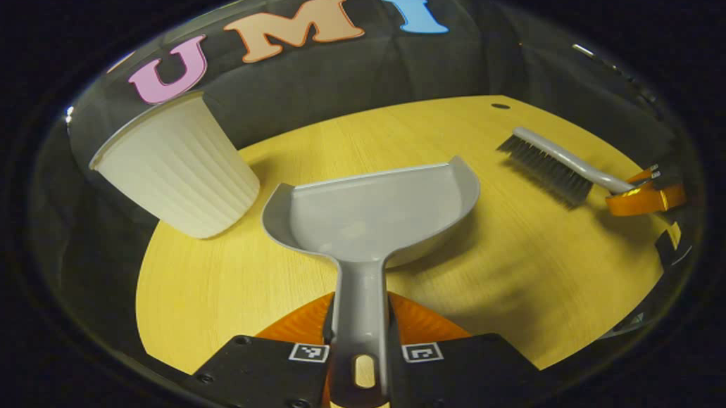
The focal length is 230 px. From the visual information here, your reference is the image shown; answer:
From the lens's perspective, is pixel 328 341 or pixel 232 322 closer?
pixel 328 341

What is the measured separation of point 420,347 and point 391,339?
0.74 inches

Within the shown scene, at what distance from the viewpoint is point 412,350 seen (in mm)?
64

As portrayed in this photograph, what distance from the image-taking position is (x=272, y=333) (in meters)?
0.08

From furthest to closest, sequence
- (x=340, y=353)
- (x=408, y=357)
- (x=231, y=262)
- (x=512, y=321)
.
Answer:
(x=231, y=262) → (x=512, y=321) → (x=340, y=353) → (x=408, y=357)

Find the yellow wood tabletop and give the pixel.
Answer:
(534, 275)

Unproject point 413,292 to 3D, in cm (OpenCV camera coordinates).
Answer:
(4.3, 8.5, 17.3)

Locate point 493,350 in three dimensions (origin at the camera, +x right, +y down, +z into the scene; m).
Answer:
(0.049, 0.061, 0.056)

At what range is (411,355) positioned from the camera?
6.1 cm

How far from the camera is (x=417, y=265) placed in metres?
0.19

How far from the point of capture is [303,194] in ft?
0.87

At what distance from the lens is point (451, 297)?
0.16 meters

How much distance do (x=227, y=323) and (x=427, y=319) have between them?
0.684 feet

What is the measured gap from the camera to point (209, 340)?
156 mm

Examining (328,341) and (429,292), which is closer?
(328,341)

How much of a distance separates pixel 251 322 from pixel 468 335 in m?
0.20

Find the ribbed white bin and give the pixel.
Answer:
(179, 166)

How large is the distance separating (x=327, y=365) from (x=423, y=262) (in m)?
0.15

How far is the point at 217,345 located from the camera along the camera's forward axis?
15.1cm
